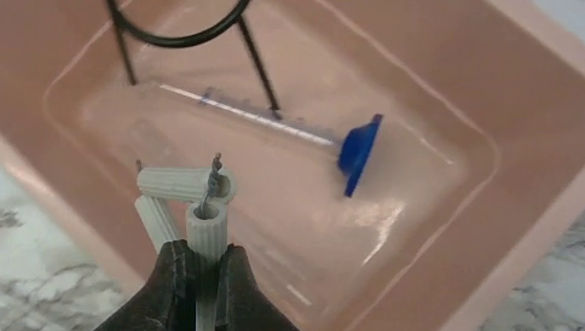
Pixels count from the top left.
Input: Find the distance between the spot at column 380, row 133 and the camera.
Output: 378mm.
Input: Give me the range from the camera to the spot at column 351, row 65.
Output: 383mm.
Input: Estimate depth: the spot at column 239, row 41.
Output: 388mm.
Input: What's the depth of the spot at column 114, row 129 in this frame?
Output: 379mm.
Input: How far does the spot at column 464, row 24 lie from the point of view of this shot?
Output: 276mm.
Input: What's the z-distance of the spot at column 247, row 220 from the camera?
Output: 368mm.
Input: camera to the spot at column 441, row 115 distance pls
Output: 361mm.
Input: Say how far the spot at column 114, row 129 is from the spot at column 380, row 133.
Output: 193mm.
